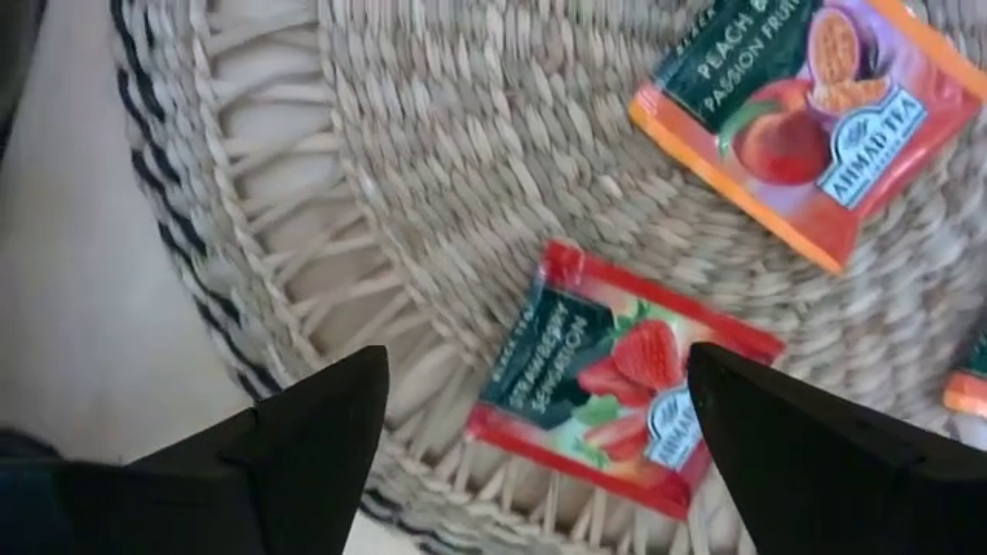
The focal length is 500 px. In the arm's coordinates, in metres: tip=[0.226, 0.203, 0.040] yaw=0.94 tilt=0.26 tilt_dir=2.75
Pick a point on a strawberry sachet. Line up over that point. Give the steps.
Strawberry sachet: pixel (619, 384)
Going straight down, the gripper lands at: (539, 337)
Gap right in the image: about 0.023 m
Gap up in the image: about -0.014 m
Image right, in the arm's axes = (cos(yaw), sin(yaw)) = (cos(0.94), sin(0.94)) = (0.590, 0.808)
Image up, in the arm's axes = (-sin(yaw), cos(yaw)) = (-0.808, 0.590)
Move = gap right * image right + gap up * image up = 0.023 * (0.590, 0.808) + (-0.014) * (-0.808, 0.590) = (0.025, 0.010) m
Goal = tip + move = (0.226, 0.203) + (0.025, 0.010) = (0.251, 0.213) m
Distance to move = sqrt(0.025^2 + 0.010^2) = 0.027 m
Lined up before moving (within 0.02 m)? 0.027 >= 0.02, so no
